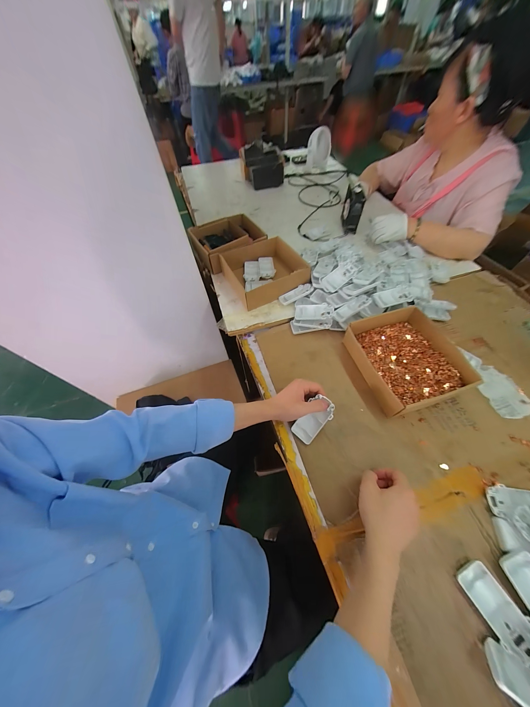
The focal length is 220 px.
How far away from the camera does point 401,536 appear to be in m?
0.30

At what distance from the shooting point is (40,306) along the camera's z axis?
0.63m

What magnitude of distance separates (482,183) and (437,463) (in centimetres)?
81.9

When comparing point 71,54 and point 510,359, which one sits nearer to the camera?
point 71,54

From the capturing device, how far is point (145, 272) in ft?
2.07

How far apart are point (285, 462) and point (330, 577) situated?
0.17 meters

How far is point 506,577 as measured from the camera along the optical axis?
31.7cm

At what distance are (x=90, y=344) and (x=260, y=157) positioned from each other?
91.9cm

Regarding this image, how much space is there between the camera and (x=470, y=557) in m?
0.34

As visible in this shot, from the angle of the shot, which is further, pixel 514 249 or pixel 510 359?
pixel 514 249

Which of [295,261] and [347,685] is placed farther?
[295,261]

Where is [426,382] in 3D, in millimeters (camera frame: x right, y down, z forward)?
(338, 61, 467)

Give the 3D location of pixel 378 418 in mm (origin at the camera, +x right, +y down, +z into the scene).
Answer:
(233, 133, 458)

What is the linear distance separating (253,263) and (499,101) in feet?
2.49

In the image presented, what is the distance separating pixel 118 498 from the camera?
1.094 ft

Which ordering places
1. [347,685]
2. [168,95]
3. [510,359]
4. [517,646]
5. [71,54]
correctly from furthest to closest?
[168,95] → [510,359] → [71,54] → [517,646] → [347,685]

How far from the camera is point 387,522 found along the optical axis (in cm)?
31.2

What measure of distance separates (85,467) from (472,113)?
120.0cm

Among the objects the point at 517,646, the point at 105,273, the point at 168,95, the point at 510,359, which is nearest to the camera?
the point at 517,646

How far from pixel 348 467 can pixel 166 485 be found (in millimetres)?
392

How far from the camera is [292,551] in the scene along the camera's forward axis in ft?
1.63

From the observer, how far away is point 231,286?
0.63 m

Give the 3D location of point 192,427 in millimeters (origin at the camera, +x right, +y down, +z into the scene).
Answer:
(-123, 126, 377)
